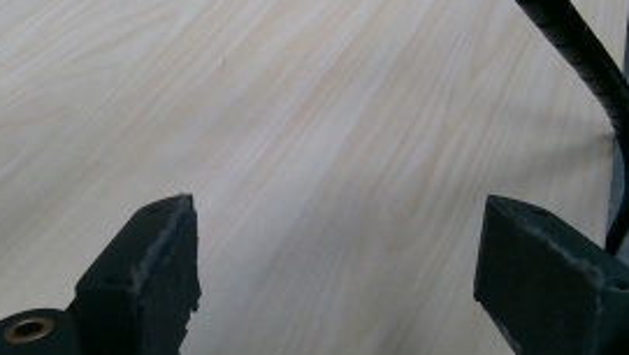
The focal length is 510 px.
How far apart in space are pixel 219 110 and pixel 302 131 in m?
0.041

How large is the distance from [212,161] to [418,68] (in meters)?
0.117

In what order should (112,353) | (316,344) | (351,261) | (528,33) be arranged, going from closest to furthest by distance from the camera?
(112,353) < (316,344) < (351,261) < (528,33)

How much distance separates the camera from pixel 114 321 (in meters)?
0.068

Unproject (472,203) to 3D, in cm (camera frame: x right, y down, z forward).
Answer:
(6.1, 1.0, 19.8)

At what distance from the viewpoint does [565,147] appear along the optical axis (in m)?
0.220

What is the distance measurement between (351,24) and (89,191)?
6.61 inches

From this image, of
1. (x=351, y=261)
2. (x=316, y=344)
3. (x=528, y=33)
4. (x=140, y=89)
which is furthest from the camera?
(x=528, y=33)

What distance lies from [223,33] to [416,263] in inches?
6.73

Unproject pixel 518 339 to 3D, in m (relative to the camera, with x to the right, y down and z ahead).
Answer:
(0.036, 0.029, 0.089)

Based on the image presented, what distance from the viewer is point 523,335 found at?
88 mm

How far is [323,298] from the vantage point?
0.552ft

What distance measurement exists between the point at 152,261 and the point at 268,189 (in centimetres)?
12.6

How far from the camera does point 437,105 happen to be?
0.783 ft

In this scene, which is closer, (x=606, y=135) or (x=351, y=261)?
(x=351, y=261)

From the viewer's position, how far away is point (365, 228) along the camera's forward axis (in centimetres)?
18.8

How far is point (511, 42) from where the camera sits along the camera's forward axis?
0.906 ft

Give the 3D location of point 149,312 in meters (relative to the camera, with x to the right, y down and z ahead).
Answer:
(-0.024, 0.019, 0.071)

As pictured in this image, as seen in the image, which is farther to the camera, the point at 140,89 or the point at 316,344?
the point at 140,89

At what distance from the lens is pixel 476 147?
0.720ft

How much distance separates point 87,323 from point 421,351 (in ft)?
0.375

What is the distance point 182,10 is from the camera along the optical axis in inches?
11.59

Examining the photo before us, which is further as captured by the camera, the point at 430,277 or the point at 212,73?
the point at 212,73
